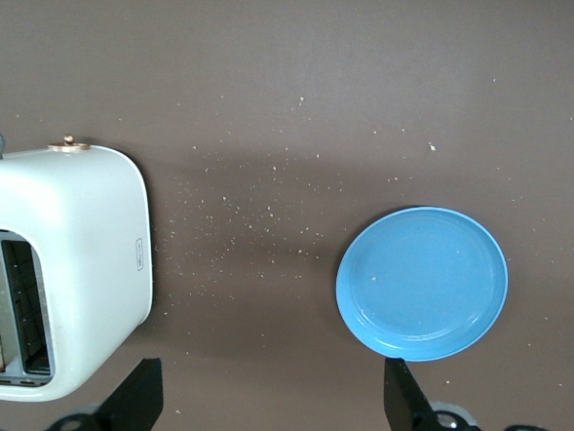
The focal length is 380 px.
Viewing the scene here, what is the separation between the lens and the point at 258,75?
41.2 centimetres

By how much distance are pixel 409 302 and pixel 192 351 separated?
0.29 m

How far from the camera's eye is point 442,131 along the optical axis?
16.16 inches

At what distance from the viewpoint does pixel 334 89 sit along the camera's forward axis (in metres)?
0.41

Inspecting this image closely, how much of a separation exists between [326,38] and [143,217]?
11.08 inches

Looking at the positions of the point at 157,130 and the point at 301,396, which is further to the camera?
the point at 301,396

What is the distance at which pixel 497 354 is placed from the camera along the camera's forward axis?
0.47 metres

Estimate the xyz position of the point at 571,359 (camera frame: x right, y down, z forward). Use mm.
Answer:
(366, 185, 467)

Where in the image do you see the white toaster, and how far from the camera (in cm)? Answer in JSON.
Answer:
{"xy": [76, 268], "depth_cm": 32.2}

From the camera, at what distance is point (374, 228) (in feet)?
1.41

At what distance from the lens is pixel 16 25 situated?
0.42 meters

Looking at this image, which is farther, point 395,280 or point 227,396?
point 227,396

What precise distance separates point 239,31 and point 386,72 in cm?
16.2

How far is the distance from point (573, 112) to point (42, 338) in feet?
1.92

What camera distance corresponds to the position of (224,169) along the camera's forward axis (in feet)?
1.45

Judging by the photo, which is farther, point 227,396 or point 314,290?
point 227,396

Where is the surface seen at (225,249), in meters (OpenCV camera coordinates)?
(-0.075, 0.042, 0.468)

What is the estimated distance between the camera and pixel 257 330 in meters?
0.49
